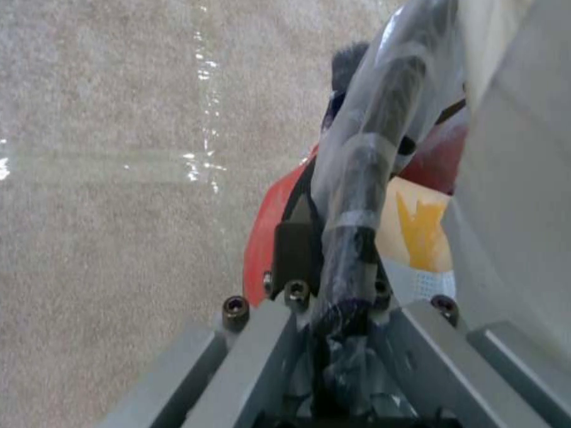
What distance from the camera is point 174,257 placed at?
0.425m

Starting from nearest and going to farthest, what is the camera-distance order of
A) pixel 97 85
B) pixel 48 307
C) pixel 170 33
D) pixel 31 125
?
pixel 48 307 < pixel 31 125 < pixel 97 85 < pixel 170 33

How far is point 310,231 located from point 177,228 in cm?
36.1

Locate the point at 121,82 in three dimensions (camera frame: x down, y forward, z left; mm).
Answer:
(-150, 468, 250)

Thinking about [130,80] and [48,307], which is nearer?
[48,307]

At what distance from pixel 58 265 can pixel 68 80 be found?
0.203 meters

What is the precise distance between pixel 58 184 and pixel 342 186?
1.384ft

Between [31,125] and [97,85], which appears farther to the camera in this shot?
[97,85]

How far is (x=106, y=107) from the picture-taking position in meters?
0.447

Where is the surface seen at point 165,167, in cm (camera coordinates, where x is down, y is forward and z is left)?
(-5.2, 45.9, 17.8)

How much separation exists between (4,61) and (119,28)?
154 millimetres

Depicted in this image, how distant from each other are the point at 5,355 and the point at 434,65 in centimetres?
43.5

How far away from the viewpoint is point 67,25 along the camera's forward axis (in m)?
0.456

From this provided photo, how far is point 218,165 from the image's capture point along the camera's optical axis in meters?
0.498

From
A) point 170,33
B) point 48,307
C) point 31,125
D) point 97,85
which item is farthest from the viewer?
point 170,33

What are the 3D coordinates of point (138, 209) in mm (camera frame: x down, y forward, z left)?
(-5, 424, 202)

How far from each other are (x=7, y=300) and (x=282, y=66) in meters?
0.513

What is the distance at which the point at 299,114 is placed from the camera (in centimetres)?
61.1

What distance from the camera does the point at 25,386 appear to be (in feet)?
1.054

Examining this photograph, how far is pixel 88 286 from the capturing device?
1.221 feet

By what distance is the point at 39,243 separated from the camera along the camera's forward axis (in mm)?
365

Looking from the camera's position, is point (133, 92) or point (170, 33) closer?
point (133, 92)

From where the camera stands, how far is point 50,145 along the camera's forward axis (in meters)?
0.401
